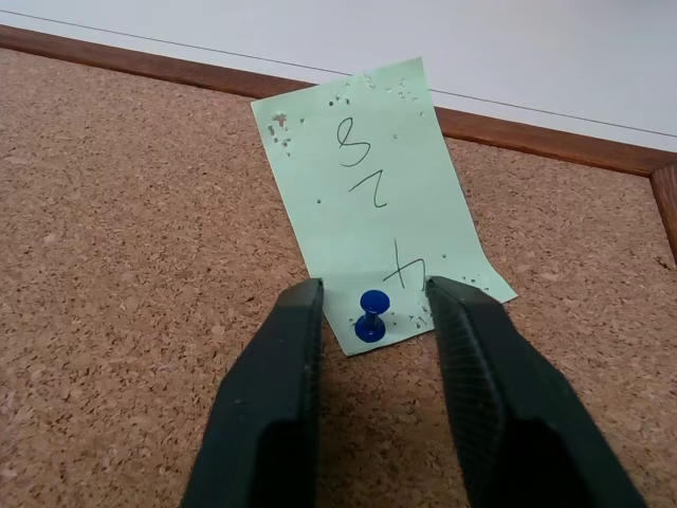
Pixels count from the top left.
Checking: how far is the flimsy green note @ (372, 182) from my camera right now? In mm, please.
It's roughly 122 millimetres from the lens.
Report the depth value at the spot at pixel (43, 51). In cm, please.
Approximately 20.5 centimetres.
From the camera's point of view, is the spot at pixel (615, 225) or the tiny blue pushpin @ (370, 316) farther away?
I think the spot at pixel (615, 225).
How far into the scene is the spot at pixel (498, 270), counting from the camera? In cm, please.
The depth is 12.0 centimetres.
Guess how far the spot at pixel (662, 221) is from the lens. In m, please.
About 0.138 metres.
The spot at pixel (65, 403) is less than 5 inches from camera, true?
Yes
